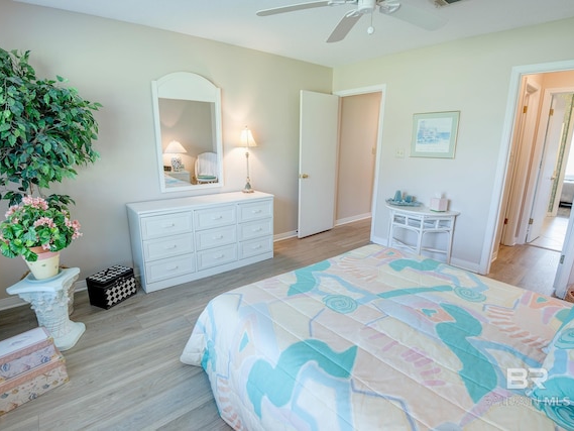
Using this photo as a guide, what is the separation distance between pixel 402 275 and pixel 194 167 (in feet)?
8.13

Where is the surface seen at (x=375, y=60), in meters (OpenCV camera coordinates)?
(1.14, -2.00, 3.95)

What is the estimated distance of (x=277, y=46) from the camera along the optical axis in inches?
138

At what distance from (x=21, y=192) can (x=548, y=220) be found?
293 inches

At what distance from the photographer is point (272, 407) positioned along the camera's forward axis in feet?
3.86

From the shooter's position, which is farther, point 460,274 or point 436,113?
point 436,113

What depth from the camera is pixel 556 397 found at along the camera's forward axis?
38.3 inches

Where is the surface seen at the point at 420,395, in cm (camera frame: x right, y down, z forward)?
(45, 60, 103)

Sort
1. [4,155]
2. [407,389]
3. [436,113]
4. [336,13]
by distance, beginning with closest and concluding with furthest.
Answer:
1. [407,389]
2. [4,155]
3. [336,13]
4. [436,113]

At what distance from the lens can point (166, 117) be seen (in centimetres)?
310

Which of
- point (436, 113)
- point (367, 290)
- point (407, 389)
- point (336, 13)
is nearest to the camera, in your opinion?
point (407, 389)

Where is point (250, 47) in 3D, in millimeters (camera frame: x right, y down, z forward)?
(-430, -1968, 3556)

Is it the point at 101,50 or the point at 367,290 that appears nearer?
the point at 367,290

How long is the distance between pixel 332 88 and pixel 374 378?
14.1 ft

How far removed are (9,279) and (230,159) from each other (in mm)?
2378

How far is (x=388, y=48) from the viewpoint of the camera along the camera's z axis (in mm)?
3556

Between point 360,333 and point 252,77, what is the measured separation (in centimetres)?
330

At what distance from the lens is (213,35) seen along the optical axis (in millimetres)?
3133

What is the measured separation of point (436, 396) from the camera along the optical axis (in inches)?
40.7

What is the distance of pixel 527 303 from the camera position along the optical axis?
1.62 metres

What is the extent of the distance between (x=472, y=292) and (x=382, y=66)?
3.18m

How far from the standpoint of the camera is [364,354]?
1.22m
